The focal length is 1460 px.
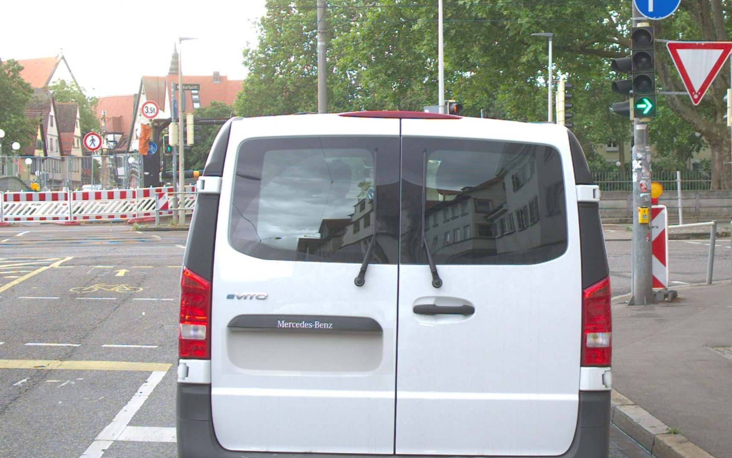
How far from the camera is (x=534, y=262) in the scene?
19.1 feet

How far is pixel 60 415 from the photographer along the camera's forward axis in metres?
9.77

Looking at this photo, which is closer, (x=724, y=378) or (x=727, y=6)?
(x=724, y=378)

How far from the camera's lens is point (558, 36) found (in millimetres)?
41860

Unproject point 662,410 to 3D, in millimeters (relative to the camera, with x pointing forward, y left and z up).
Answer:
(9654, -1958, -1192)

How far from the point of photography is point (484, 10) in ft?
144

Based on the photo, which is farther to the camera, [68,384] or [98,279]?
[98,279]

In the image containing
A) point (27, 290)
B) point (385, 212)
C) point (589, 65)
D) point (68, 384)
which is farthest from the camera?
point (589, 65)

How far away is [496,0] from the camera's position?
4236 centimetres

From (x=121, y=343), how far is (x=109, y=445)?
5.02 m

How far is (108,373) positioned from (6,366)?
90cm

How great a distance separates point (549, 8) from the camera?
137 ft

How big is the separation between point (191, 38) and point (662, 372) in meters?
30.2

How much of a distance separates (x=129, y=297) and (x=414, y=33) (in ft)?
103

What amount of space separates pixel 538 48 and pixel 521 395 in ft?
152

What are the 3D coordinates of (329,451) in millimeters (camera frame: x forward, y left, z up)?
(5809, 146, -876)

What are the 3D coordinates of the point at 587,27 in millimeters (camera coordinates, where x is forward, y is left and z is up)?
(42703, -6458, 5843)

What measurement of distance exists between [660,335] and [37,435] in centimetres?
754

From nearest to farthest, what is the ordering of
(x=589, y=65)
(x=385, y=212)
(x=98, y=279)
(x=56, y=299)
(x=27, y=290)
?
(x=385, y=212)
(x=56, y=299)
(x=27, y=290)
(x=98, y=279)
(x=589, y=65)

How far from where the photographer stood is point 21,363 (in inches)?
479

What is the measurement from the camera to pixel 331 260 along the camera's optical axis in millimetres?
5849

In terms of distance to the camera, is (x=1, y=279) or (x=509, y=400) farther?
(x=1, y=279)

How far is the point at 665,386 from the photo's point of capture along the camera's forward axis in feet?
35.2
